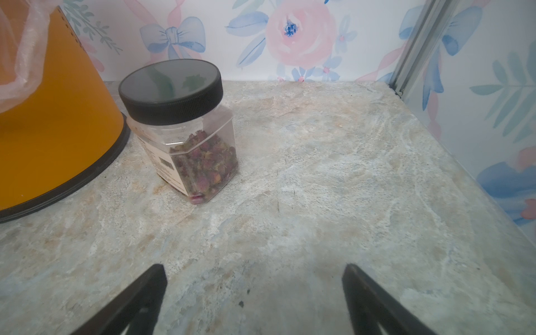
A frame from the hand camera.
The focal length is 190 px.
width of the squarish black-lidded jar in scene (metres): 0.085
